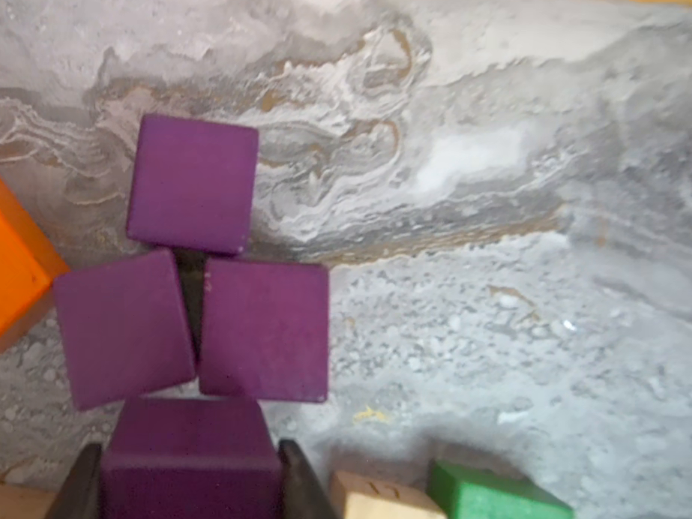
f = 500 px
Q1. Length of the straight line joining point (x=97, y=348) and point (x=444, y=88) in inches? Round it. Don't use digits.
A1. Five inches.

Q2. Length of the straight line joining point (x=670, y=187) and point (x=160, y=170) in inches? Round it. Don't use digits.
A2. Six inches.

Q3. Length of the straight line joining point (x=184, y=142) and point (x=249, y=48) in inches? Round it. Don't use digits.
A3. Two inches.

